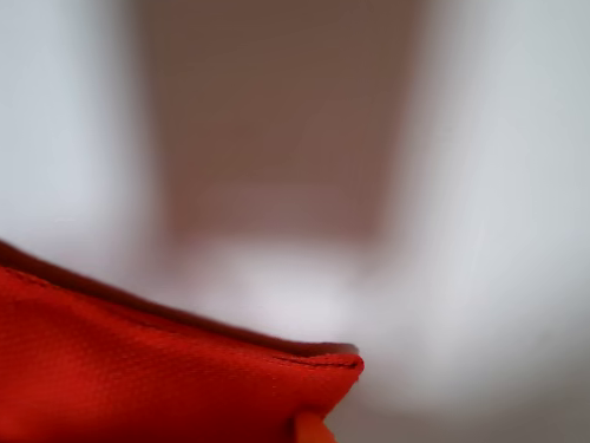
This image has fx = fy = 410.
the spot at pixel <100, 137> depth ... 81 mm
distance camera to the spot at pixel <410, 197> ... 88 mm
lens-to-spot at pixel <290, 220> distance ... 90 mm
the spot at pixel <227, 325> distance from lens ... 103 mm
